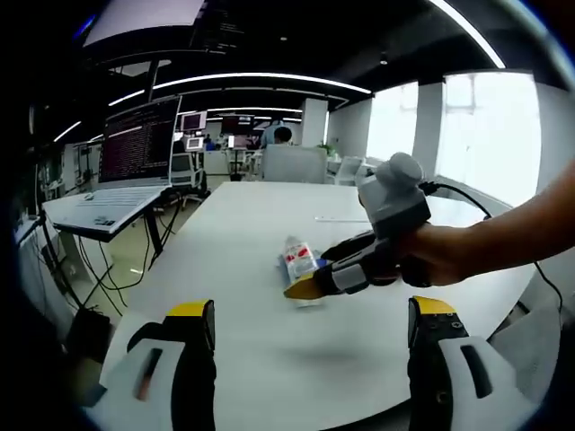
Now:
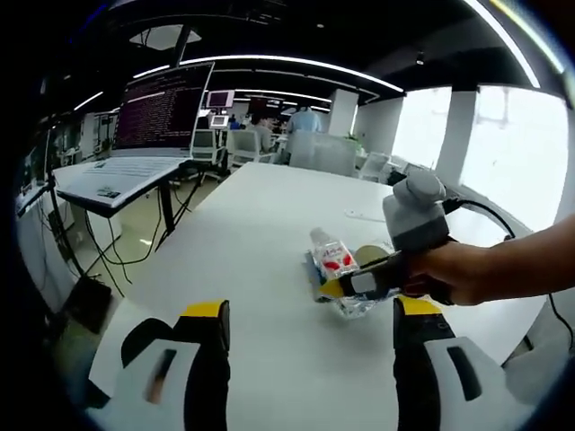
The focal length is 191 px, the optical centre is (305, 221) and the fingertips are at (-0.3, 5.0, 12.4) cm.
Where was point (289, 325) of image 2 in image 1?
[271, 323]
